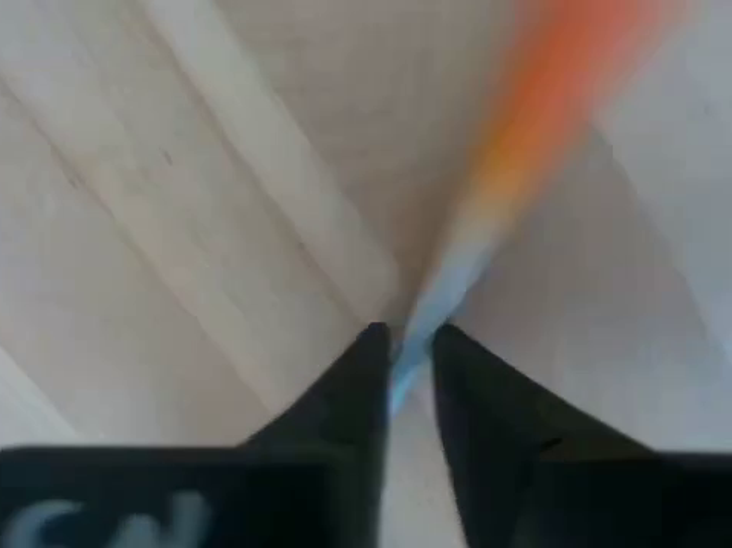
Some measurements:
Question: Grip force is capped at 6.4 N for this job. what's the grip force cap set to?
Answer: 6.4 N

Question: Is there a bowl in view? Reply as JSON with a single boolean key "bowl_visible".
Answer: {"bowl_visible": false}

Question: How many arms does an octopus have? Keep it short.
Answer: Eight arms

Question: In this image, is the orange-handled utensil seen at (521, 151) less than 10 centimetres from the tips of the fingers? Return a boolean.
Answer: True

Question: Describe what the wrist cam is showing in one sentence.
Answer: A blurry, thin object that goes from orange-red to pale blue-grey sits between two dark gripper fingers, with a light wood-plank surface behind it.

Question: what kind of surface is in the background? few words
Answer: Light wood planks

